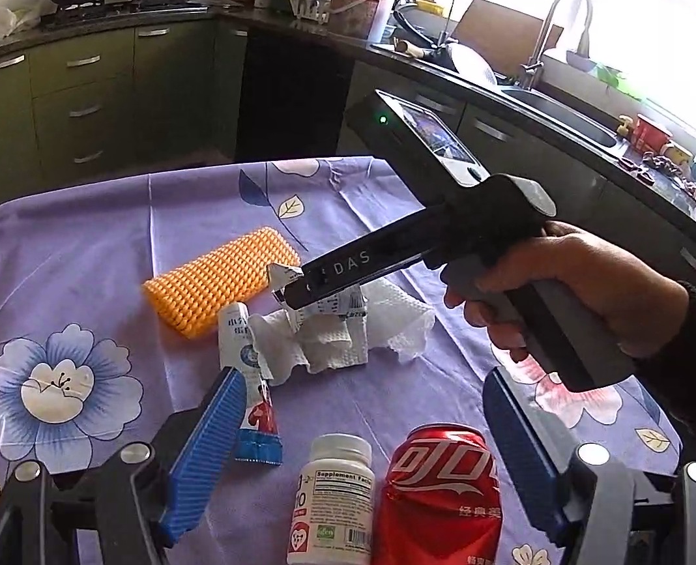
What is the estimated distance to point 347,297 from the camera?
1.029ft

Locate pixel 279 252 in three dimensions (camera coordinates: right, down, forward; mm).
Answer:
(-65, -28, 374)

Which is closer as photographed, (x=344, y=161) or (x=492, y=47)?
(x=344, y=161)

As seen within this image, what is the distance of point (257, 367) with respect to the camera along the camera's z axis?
0.274 m

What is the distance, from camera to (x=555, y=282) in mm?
196

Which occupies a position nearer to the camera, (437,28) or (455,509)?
(455,509)

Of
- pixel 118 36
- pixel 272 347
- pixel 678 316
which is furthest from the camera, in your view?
pixel 118 36

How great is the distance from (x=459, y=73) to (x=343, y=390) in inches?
39.46

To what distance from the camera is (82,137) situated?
135.0 centimetres

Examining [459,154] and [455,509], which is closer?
[455,509]

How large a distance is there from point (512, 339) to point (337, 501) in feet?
0.441

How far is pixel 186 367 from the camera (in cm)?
28.5

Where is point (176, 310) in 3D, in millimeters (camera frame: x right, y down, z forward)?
(-133, 22, 290)

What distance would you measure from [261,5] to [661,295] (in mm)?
2220

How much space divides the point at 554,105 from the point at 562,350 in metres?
1.220

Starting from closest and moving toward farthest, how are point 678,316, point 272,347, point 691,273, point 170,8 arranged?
point 678,316
point 272,347
point 691,273
point 170,8

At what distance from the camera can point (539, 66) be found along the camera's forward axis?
42.88 inches

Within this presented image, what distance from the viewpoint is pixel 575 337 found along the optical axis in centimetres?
19.5

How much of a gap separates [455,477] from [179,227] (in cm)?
35.6

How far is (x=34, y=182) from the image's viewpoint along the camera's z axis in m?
1.283

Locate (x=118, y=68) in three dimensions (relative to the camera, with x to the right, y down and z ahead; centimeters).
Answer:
(-95.9, -87.3, 129.1)

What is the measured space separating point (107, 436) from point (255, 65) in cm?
154.3

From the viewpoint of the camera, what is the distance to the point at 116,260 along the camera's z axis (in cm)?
34.9
